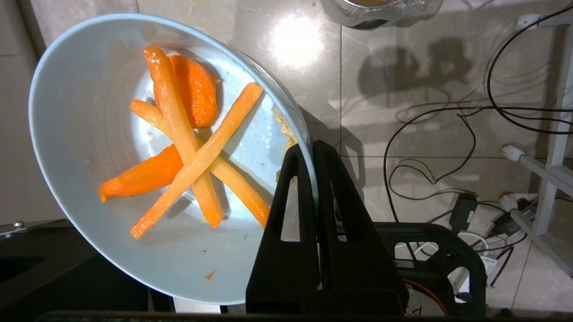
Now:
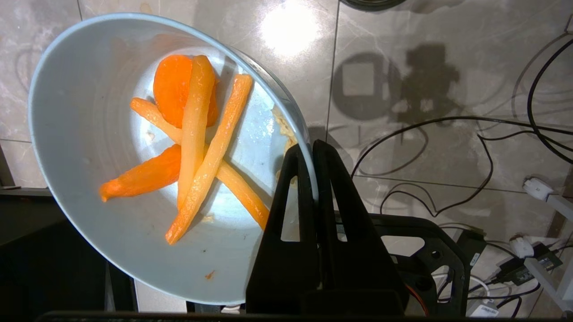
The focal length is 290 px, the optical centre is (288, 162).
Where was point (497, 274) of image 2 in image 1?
[492, 229]
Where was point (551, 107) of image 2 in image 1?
[514, 88]
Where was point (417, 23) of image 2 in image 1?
[402, 34]
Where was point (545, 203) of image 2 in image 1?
[520, 164]
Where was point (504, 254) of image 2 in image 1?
[495, 211]
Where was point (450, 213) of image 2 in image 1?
[446, 180]
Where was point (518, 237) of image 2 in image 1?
[504, 195]
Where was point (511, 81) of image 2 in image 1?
[479, 70]
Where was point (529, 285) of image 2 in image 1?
[519, 234]
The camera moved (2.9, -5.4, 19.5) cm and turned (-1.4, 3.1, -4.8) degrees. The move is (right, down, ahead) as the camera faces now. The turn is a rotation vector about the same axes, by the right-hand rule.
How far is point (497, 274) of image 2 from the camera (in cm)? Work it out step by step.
In image 1: (492, 229)
Lens distortion: small
Without the rotation = (492, 229) rotated by (1.4, -3.1, 4.8) degrees = (463, 235)
Shift in y = 235 - 274 = -39 px
Pixels from centre = 235 - 162 = 73 px
Depth = (focal length * move down - pixels from centre * move ahead) / shift = (290 * (-5.4) - 73 * 19.5) / (-39) = (-1566 - 1423.5) / (-39) = -2989.5 / (-39) = 76.7 cm
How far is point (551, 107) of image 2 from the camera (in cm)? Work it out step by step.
In image 1: (514, 88)
Lens distortion: small
Without the rotation = (514, 88) rotated by (1.4, -3.1, 4.8) degrees = (496, 101)
Shift in x = 496 - 551 = -55 px
Pixels from centre = 496 - 288 = 208 px
Depth = (focal length * move right - pixels from centre * move ahead) / shift = (290 * 2.9 - 208 * 19.5) / (-55) = (841 - 4056) / (-55) = -3215 / (-55) = 58.5 cm
